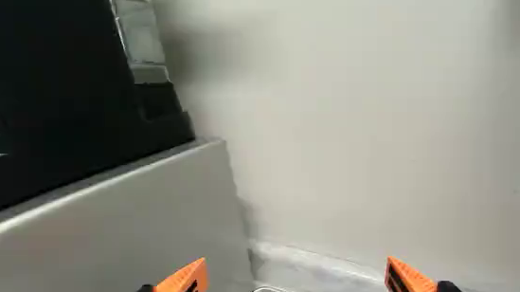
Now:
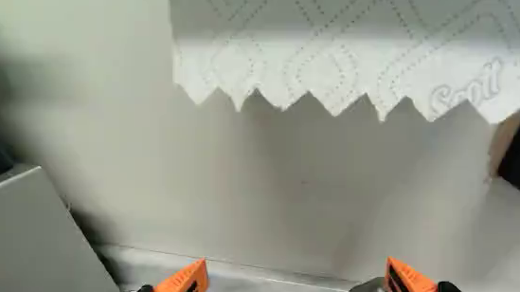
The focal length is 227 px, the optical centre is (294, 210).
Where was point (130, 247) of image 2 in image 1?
[266, 242]
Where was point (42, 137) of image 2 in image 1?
[209, 118]
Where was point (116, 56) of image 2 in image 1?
[328, 9]
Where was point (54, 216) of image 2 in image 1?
[224, 196]
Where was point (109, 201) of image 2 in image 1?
[259, 188]
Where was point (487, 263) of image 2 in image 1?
out of view
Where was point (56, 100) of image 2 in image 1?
[238, 73]
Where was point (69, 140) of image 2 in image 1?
[238, 120]
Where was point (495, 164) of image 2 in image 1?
out of view
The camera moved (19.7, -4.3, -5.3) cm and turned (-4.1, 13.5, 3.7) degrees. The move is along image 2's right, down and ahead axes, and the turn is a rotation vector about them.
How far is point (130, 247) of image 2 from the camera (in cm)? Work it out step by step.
Match in image 1: (266, 242)
Lens distortion: small
Corrected for the turn = (266, 242) rotated by (4.1, -13.5, -3.7) degrees = (211, 230)
Shift in x = 211 - 130 = 81 px
Pixels from centre = 211 - 294 = -83 px
Depth = (focal length * move right - pixels from centre * move ahead) / shift = (227 * 19.7 - (-83) * (-5.3)) / 81 = (4471.9 - 439.9) / 81 = 4032 / 81 = 49.8 cm
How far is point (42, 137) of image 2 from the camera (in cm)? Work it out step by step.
Match in image 1: (209, 118)
Lens distortion: too large to triangulate
Estimated depth: about 37.7 cm
